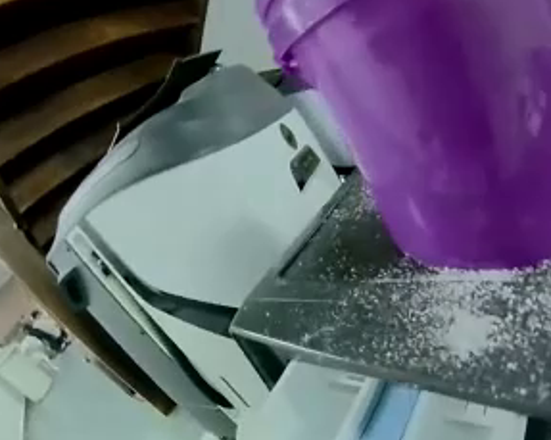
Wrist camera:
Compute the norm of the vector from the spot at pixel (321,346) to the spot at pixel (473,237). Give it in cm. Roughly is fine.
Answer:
~10 cm
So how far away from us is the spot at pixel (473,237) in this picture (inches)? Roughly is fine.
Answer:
~5 in
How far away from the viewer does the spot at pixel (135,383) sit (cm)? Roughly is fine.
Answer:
~121 cm
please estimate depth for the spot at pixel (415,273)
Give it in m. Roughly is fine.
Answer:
~0.16 m
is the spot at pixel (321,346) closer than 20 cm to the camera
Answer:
yes
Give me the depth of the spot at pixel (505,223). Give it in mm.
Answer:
~123 mm
